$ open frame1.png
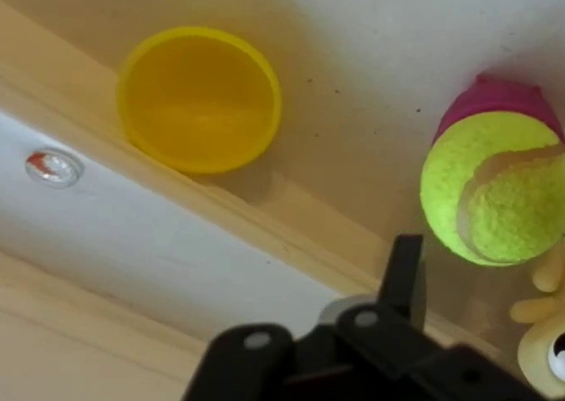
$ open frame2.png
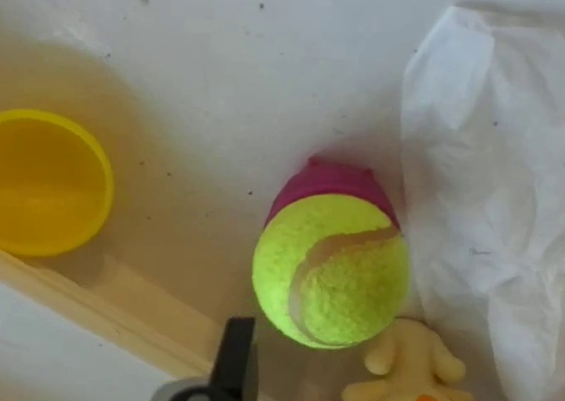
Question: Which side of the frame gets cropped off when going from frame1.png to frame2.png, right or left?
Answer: Left

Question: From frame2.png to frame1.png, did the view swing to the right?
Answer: No

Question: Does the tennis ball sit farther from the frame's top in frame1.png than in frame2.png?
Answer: No

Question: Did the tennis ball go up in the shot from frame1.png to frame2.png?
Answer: No

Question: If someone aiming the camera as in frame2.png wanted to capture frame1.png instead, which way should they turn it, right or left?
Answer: Left

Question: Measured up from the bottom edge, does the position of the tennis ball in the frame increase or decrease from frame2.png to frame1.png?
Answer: Increase

